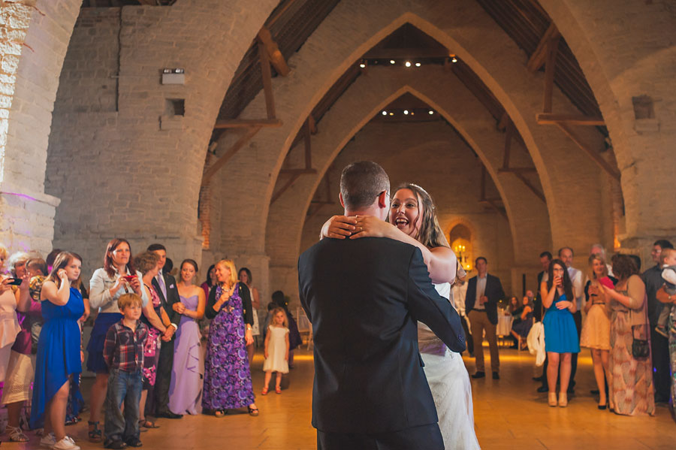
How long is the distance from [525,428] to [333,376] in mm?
3671

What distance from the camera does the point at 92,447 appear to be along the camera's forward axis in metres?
4.06

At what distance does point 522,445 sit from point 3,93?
465 centimetres

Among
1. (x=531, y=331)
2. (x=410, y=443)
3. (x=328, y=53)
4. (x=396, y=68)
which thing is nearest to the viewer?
(x=410, y=443)

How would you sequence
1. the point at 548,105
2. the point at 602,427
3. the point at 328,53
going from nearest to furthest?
the point at 602,427, the point at 548,105, the point at 328,53

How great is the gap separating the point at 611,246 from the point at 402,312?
1195 cm

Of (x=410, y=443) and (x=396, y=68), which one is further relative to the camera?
(x=396, y=68)

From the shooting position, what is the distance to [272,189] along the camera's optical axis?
13.3 meters

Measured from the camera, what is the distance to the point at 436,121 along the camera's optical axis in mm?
21625

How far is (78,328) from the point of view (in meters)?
4.07

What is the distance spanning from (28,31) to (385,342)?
445 cm

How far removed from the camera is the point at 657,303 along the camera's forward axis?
5641 mm

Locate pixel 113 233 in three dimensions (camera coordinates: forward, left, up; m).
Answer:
(7.92, 2.91, -0.11)

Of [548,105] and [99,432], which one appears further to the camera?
[548,105]

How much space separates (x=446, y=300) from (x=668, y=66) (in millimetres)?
7749

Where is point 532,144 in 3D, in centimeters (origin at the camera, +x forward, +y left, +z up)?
(1260, -401, 166)

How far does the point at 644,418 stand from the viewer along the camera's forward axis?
204 inches

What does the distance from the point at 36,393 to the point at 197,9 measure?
5702 mm

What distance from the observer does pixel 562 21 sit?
8.65 m

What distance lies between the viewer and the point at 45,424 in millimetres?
4004

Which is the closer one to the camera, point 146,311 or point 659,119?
point 146,311

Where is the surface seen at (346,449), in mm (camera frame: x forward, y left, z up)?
(1555, -22, -572)

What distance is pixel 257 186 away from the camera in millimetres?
12945
